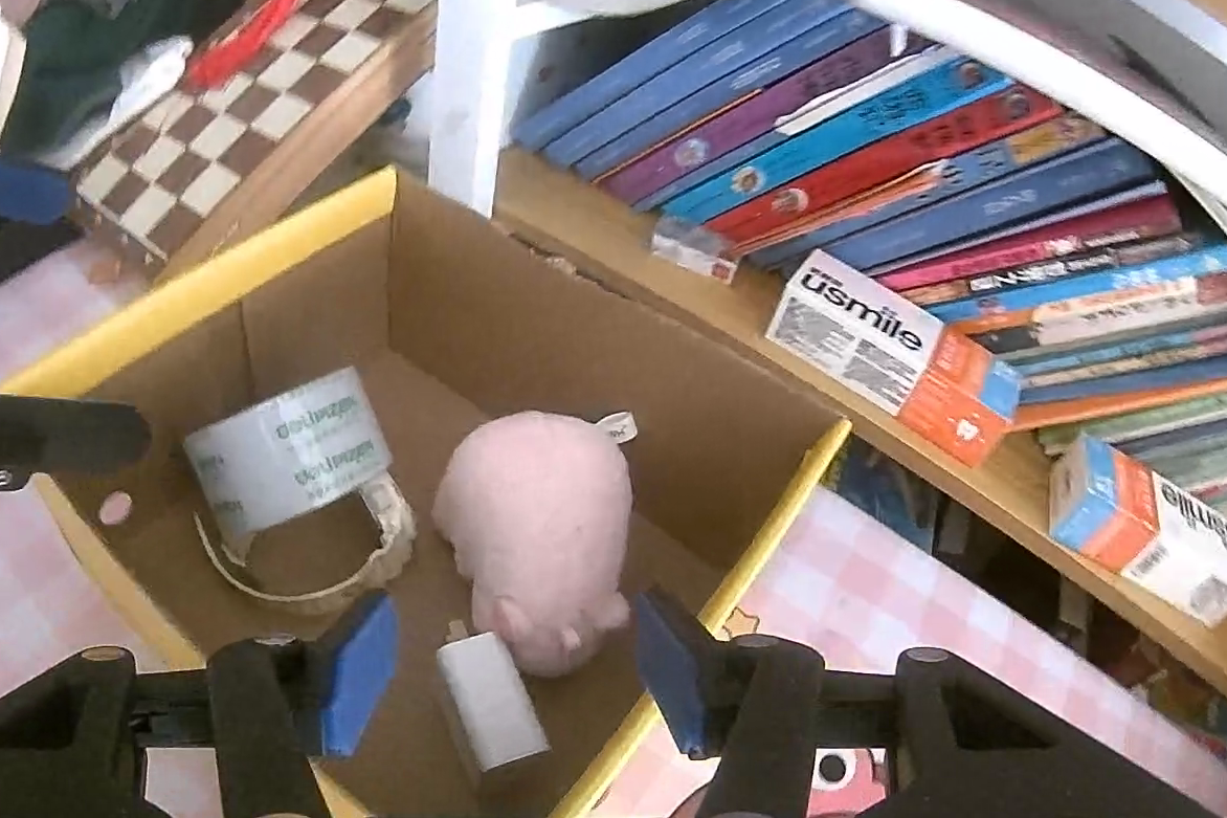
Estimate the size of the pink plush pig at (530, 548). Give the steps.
Real span ≈ 10.5 cm
Edge pixels: (527, 673), (534, 410)
Apparent span = √((534 − 527)² + (673 − 410)²) = 263 px
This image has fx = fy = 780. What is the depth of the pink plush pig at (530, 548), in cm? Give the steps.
Depth = focal length × real span ÷ apparent span = 780 × 10.5 ÷ 263 = 31.1 cm
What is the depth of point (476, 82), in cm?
40.6
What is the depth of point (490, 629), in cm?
28.6
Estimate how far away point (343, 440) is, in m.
0.297
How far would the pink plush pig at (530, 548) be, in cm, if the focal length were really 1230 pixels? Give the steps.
Depth = focal length × real span ÷ apparent span = 1230 × 10.5 ÷ 263 = 49.1 cm
